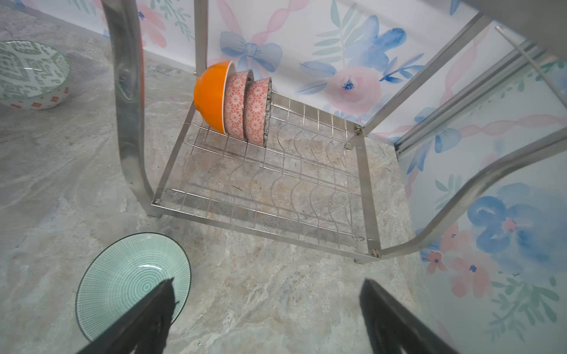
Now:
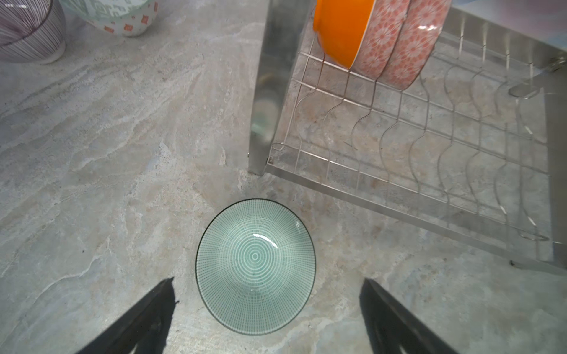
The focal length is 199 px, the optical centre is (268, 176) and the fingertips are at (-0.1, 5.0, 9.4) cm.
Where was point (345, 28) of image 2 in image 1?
[211, 111]
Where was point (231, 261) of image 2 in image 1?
[122, 294]
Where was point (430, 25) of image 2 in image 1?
[259, 112]
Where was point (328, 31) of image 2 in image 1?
[204, 112]
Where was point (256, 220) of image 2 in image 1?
[146, 254]
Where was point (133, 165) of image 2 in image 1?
[25, 220]
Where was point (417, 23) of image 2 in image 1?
[253, 111]
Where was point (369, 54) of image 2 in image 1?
[232, 127]
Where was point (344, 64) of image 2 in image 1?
[220, 132]
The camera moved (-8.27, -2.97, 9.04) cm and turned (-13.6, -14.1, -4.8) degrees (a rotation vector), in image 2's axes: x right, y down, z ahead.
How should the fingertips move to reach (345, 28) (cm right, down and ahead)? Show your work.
Same point in image 1: (211, 111)
Lens distortion: small
Without the rotation = (211, 111) rotated by (13.6, 14.1, 4.8) degrees = (266, 54)
Parallax in x = 266 - 345 = -79 px
Pixels from centre = 266 - 268 = -2 px
Depth = (focal length × move right - pixels from centre × move ahead) / parallax = (199 × (-8.27) - (-2) × 9.04) / (-79) = (-1645.73 - (-18.08)) / (-79) = -1627.65 / (-79) = 20.6 cm
Right of the camera ≈ 8.1 cm
Down from the camera ≈ -14.4 cm
From the fingertips = (right, down, depth) - fingertips = (8.1, -14.4, 20.6) - (-0.1, 5.0, 9.4) = (8.2, -19.4, 11.2) cm
Would closing now pinch that exact spot? no
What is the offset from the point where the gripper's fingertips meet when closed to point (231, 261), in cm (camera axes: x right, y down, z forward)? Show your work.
Same point in image 1: (122, 294)
Lens distortion: small
Without the rotation = (122, 294) rotated by (13.6, 14.1, 4.8) degrees = (190, 219)
Parallax in y = 219 - 261 = -42 px
Pixels from centre = 219 - 176 = 43 px
Depth = (focal length × move down - pixels from centre × move ahead) / parallax = (199 × (-2.97) - 43 × 9.04) / (-42) = (-591.03 - 388.72) / (-42) = -979.75 / (-42) = 23.3 cm
Right of the camera ≈ -4.2 cm
Down from the camera ≈ 9.3 cm
From the fingertips = (right, down, depth) - fingertips = (-4.2, 9.3, 23.3) - (-0.1, 5.0, 9.4) = (-4.1, 4.3, 13.9) cm
Would closing now pinch that exact spot? no
